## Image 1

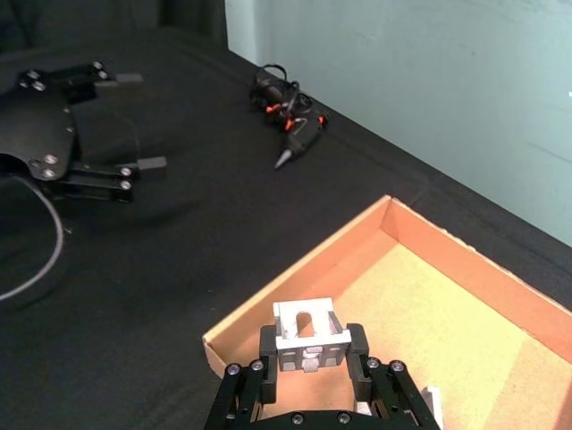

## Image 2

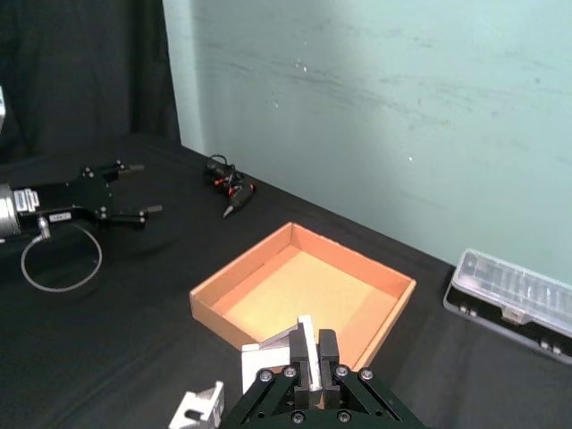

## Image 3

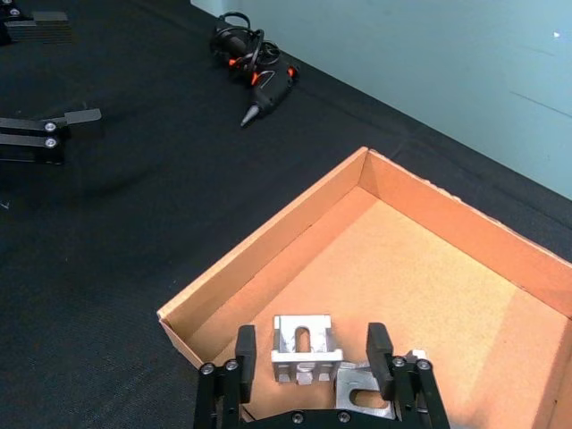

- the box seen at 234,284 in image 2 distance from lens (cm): 46.3
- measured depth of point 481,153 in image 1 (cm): 64.1
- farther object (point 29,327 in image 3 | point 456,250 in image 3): point 456,250 in image 3
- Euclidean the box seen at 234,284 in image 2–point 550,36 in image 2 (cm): 64.1
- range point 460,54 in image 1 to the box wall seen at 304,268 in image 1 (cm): 53.6
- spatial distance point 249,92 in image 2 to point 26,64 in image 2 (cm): 53.4
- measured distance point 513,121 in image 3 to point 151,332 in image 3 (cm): 61.7
